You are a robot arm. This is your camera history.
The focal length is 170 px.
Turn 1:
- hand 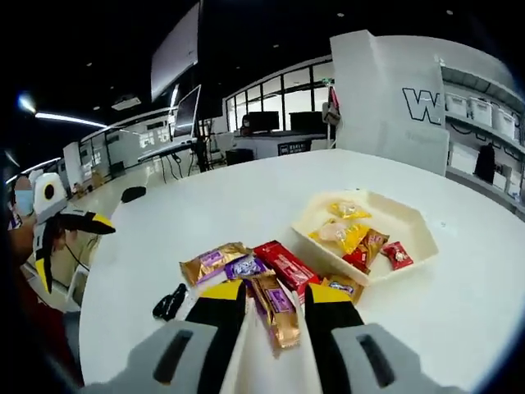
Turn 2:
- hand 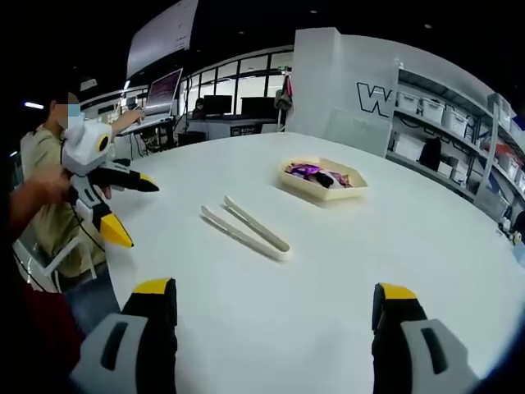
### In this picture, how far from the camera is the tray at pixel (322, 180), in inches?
12.7

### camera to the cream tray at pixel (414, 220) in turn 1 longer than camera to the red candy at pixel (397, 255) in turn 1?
Yes.

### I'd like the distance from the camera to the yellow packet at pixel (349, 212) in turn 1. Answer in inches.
9.4

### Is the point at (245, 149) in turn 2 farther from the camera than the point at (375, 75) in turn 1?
No.

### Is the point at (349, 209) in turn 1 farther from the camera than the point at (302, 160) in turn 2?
No.

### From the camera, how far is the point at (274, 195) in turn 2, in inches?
12.6

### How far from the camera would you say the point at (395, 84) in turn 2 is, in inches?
46.1

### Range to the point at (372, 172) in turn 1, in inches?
21.2

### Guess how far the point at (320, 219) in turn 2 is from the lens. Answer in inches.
10.5

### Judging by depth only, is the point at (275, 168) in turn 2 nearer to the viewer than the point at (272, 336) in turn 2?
No.

